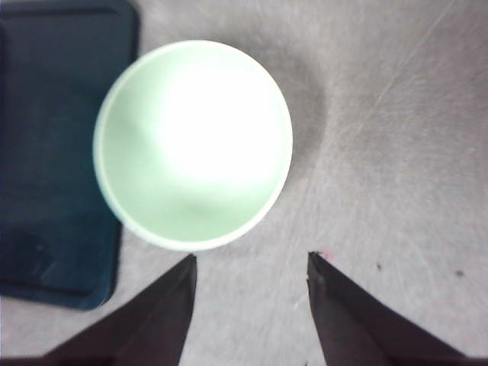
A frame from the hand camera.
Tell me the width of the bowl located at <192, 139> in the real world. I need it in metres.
0.137 m.
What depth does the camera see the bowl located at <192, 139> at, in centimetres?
28.8 cm.
